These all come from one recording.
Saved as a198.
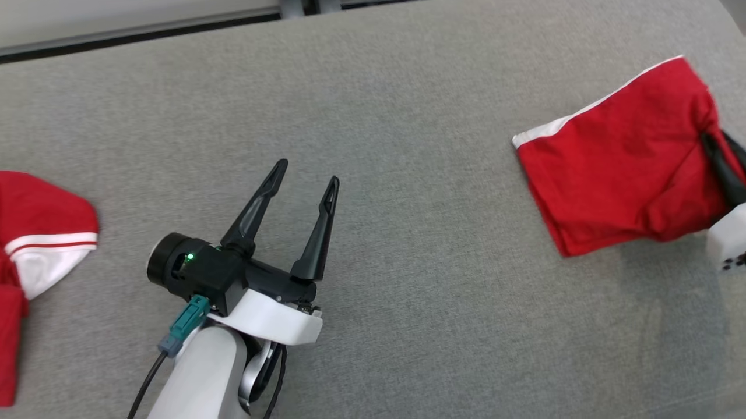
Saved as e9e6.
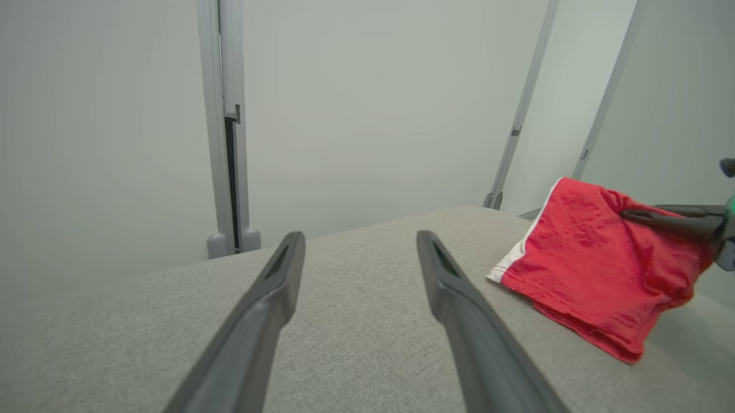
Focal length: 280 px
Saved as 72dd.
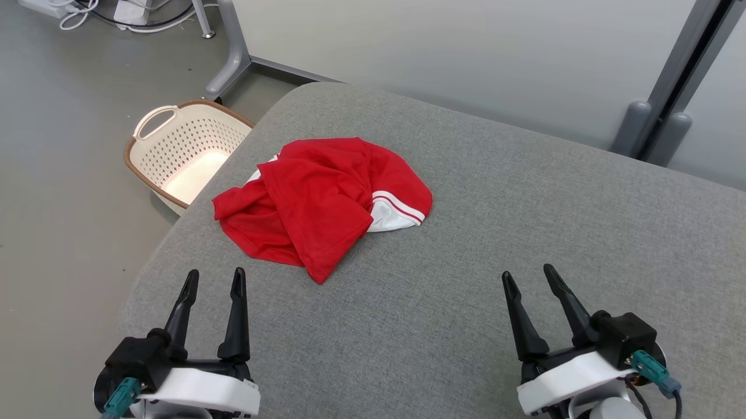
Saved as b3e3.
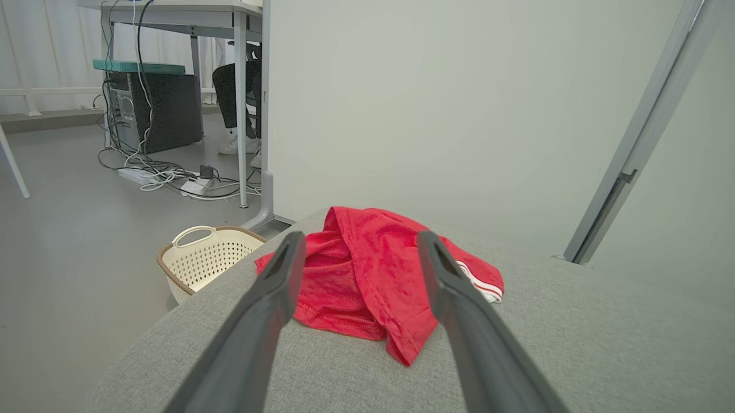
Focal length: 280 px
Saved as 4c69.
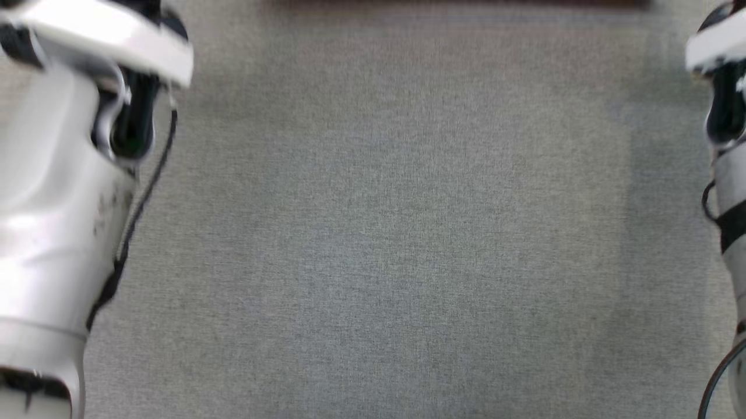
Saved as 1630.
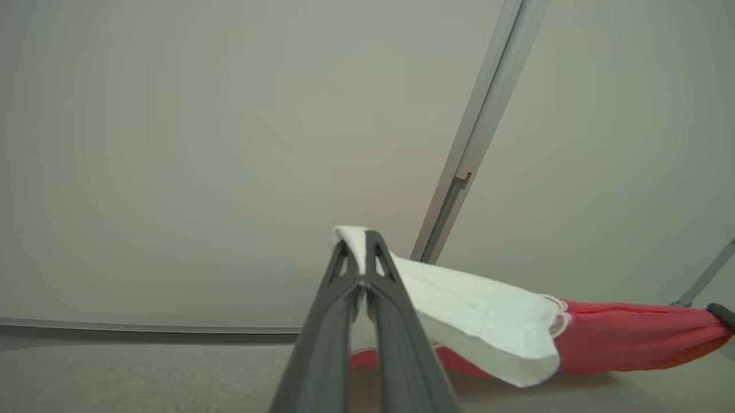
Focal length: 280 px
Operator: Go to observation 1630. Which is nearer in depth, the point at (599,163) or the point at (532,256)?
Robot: point at (599,163)
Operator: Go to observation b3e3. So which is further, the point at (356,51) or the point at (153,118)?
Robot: point at (153,118)
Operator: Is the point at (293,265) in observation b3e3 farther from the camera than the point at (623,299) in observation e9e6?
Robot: No
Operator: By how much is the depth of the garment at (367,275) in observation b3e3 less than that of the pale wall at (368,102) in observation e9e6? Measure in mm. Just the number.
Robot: 397
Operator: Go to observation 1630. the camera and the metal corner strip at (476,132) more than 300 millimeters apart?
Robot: Yes
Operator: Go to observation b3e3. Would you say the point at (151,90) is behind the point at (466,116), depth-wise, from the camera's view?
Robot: Yes
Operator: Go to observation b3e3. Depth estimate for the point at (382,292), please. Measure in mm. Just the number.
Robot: 262
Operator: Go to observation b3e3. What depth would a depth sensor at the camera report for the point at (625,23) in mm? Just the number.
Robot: 548
